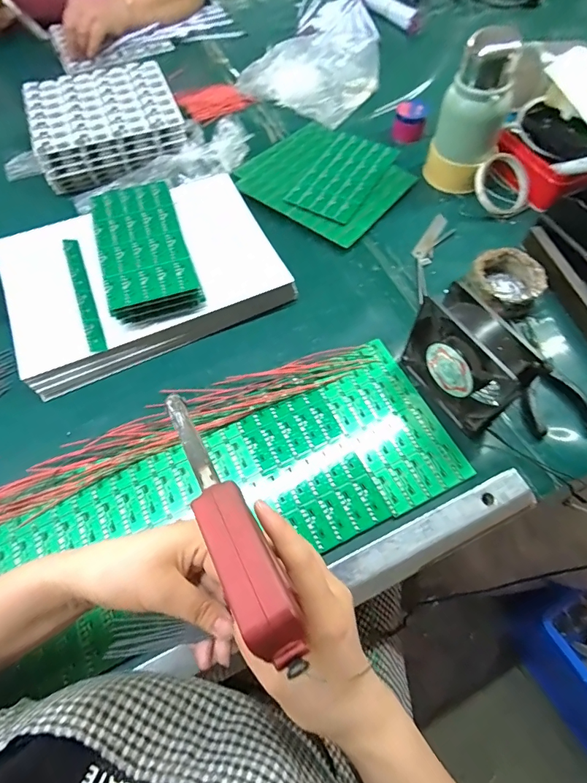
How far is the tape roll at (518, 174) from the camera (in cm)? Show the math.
Edges: (501, 152), (501, 218)
Actual span ≈ 9.7 cm
Span in the image = 218 - 152 = 66 px
Focal length ≈ 420 px
Depth = focal length · actual span / span in the image = 420 · 9.7 / 66 = 61.7 cm
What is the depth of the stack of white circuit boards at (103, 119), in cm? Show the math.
Edges: (31, 145), (184, 117)
Actual span ≈ 24.5 cm
Span in the image = √((184 - 31)² + (145 - 117)²) = 156 px
Depth = focal length · actual span / span in the image = 420 · 24.5 / 156 = 66.0 cm
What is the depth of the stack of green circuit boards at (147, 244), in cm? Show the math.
Edges: (124, 188), (157, 318)
Actual span ≈ 16.4 cm
Span in the image = √((157 - 124)² + (318 - 188)²) = 134 px
Depth = focal length · actual span / span in the image = 420 · 16.4 / 134 = 51.4 cm
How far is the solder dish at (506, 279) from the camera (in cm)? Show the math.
Edges: (475, 258), (533, 306)
Actual span ≈ 9.5 cm
Span in the image = √((533 - 475)² + (306 - 258)²) = 75 px
Depth = focal length · actual span / span in the image = 420 · 9.5 / 75 = 53.2 cm
